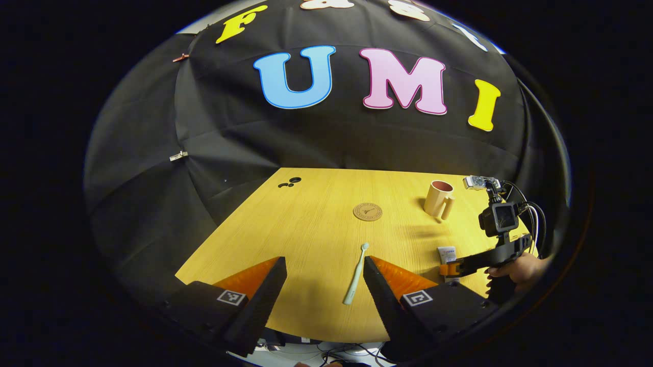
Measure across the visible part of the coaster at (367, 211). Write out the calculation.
Actual span ≈ 9.2 cm
Opposite edges: (352, 212), (382, 212)
Span in the image = 382 − 352 = 30 px
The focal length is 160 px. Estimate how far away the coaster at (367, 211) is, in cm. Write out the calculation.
Depth = focal length × actual span / span in the image = 160 × 9.2 / 30 = 49.1 cm
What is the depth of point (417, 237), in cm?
35.8
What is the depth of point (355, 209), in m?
0.49
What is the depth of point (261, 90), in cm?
52.7
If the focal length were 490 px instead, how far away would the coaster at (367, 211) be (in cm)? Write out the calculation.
Depth = focal length × actual span / span in the image = 490 × 9.2 / 30 = 150.3 cm
